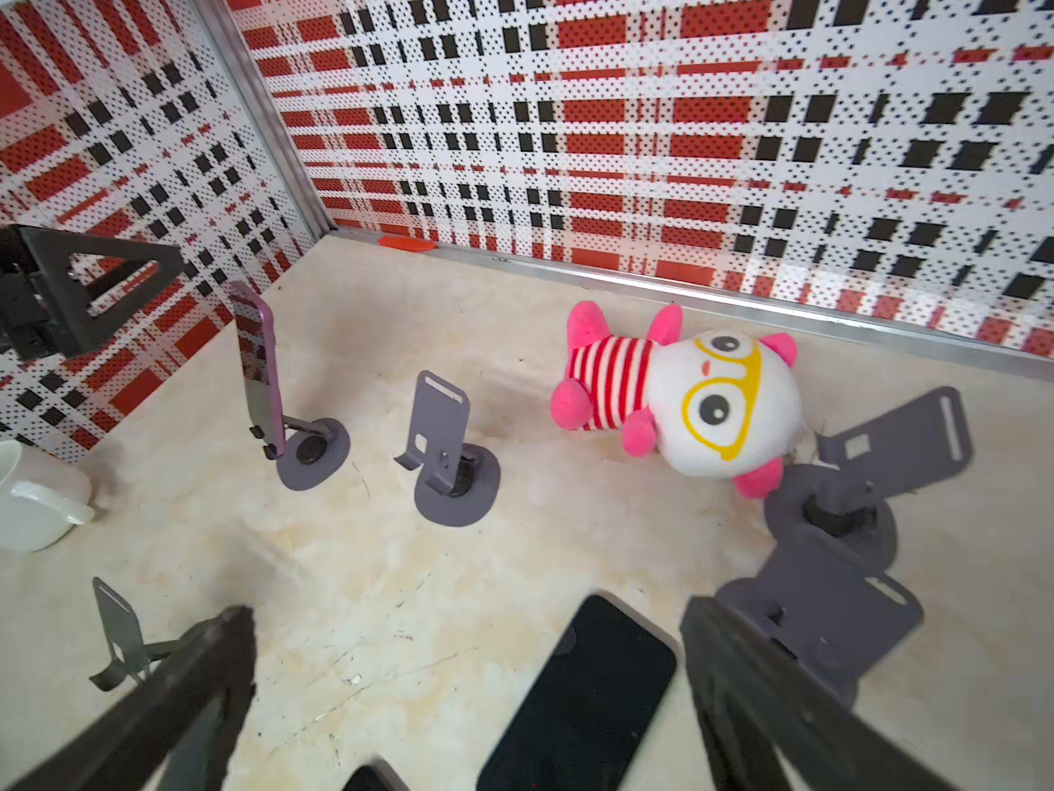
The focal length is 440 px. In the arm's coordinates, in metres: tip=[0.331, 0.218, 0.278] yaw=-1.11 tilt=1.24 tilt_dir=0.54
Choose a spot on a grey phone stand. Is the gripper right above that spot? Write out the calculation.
Grey phone stand: pixel (471, 470)
Going straight down, the gripper lands at: (551, 770)
Offset right in the image ≈ -0.047 m
Offset up in the image ≈ 0.211 m
Image right, in the arm's axes = (cos(yaw), sin(yaw)) = (cos(-1.11), sin(-1.11)) = (0.445, -0.896)
Image up, in the arm's axes = (-sin(yaw), cos(yaw)) = (0.896, 0.445)
Move = offset right × image right + offset up × image up = -0.047 × (0.445, -0.896) + 0.211 × (0.896, 0.445) = (0.168, 0.136) m
Target = tip + move = (0.331, 0.218) + (0.168, 0.136) = (0.499, 0.354) m
Length of the move = √(0.168² + 0.136²) = 0.216 m
Lined up (within 0.02 m)? 0.216 ≥ 0.02, so no
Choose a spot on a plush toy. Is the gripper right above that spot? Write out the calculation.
Plush toy: pixel (700, 399)
Going straight down, the gripper lands at: (551, 770)
Offset right in the image ≈ 0.144 m
Offset up in the image ≈ 0.196 m
Image right, in the arm's axes = (cos(yaw), sin(yaw)) = (cos(-1.11), sin(-1.11)) = (0.445, -0.896)
Image up, in the arm's axes = (-sin(yaw), cos(yaw)) = (0.896, 0.445)
Move = offset right × image right + offset up × image up = 0.144 × (0.445, -0.896) + 0.196 × (0.896, 0.445) = (0.240, -0.042) m
Target = tip + move = (0.331, 0.218) + (0.240, -0.042) = (0.571, 0.176) m
Length of the move = √(0.240² + (-0.042)²) = 0.244 m
Lined up (within 0.02 m)? 0.244 ≥ 0.02, so no
